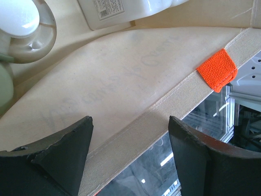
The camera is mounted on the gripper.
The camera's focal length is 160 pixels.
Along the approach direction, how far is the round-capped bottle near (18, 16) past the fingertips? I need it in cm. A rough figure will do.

3 cm

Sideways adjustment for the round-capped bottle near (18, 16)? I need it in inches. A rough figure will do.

3 in left

